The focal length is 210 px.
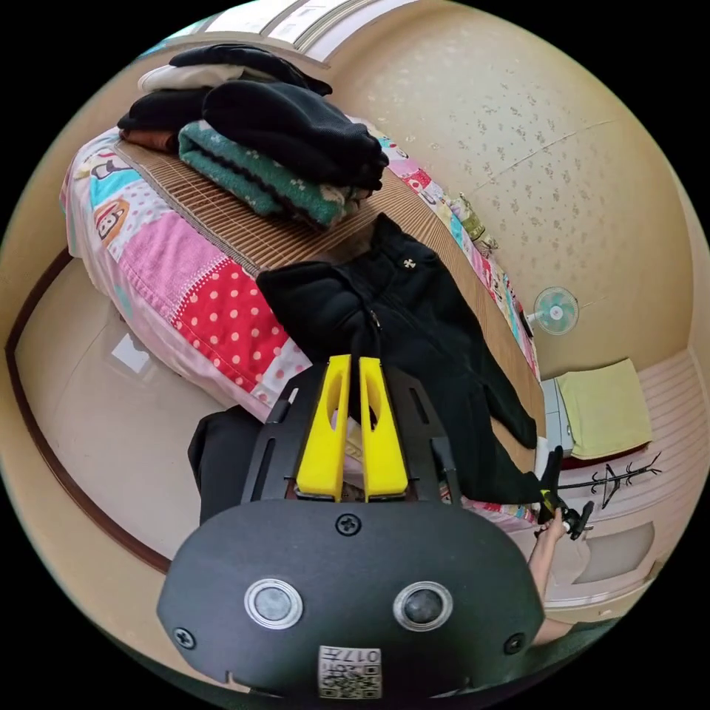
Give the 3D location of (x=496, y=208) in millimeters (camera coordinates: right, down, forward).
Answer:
(972, -1064, 1014)

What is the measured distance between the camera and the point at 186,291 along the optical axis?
16.0 cm

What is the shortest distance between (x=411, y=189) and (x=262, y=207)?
0.767m

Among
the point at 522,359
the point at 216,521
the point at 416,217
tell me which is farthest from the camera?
the point at 522,359

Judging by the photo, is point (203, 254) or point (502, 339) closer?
point (203, 254)

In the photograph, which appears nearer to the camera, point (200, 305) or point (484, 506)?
point (200, 305)

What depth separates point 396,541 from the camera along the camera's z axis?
1.64 inches

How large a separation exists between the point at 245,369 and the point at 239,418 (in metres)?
0.084

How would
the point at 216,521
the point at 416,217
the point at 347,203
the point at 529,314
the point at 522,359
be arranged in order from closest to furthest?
the point at 216,521, the point at 347,203, the point at 416,217, the point at 522,359, the point at 529,314

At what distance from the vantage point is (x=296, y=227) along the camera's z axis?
10.46 inches

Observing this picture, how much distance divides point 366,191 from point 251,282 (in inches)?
12.19

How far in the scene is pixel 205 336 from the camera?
17.2 centimetres

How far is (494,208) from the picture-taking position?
102.3cm

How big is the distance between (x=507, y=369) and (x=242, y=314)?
876 millimetres

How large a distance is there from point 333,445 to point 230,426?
220 mm

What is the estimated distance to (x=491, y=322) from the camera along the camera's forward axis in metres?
0.727

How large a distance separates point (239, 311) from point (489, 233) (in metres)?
1.710

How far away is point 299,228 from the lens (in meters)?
0.267

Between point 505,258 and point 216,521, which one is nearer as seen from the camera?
point 216,521

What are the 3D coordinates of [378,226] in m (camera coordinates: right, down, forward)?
(0.045, -0.279, 0.379)

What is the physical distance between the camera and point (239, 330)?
0.609 ft

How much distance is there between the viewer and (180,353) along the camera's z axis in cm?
17.7

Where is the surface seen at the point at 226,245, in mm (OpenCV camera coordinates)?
(-150, -134, 193)
